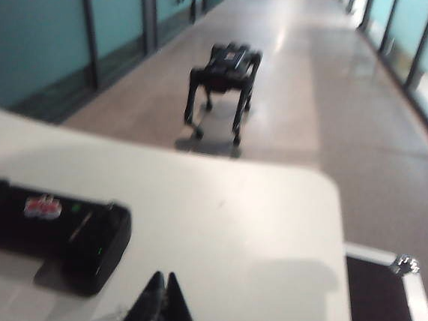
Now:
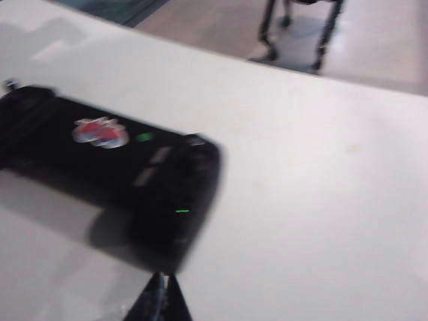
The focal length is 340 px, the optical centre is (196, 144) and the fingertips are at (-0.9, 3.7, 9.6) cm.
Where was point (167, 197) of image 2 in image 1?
[89, 245]
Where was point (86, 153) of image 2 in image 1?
[33, 224]
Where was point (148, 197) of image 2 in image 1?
[76, 246]
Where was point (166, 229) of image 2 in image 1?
[88, 265]
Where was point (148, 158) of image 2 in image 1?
[79, 223]
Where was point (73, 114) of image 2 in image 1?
[23, 198]
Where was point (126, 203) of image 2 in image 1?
[61, 253]
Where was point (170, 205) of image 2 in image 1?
[92, 250]
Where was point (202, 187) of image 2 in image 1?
[115, 236]
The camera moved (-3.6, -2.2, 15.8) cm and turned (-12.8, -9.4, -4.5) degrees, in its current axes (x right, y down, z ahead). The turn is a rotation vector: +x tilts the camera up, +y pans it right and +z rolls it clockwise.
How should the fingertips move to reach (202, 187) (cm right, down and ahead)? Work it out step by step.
In image 1: (115, 236)
Lens distortion: small
Corrected for the turn = (115, 236) rotated by (12.8, 9.4, 4.5) degrees = (170, 152)
Disparity in y = 152 - 187 = -35 px
Pixels from centre = 152 - 144 = 8 px
Depth = (focal length * move down - pixels from centre * move ahead) / disparity = (340 * (-2.2) - 8 * 15.8) / (-35) = (-748 - 126.4) / (-35) = -874.4 / (-35) = 25.0 cm
Right of the camera = (x - centre x) * depth / focal length = (202 - 196) * 25.0 / 340 = 0.4 cm
Down from the camera = (y - centre y) * depth / focal length = (187 - 144) * 25.0 / 340 = 3.2 cm
Offset = (right, down, depth) - fingertips = (0.4, 3.2, 25.0) - (-0.9, 3.7, 9.6) = (1.3, -0.5, 15.4) cm
Between the fingers? no
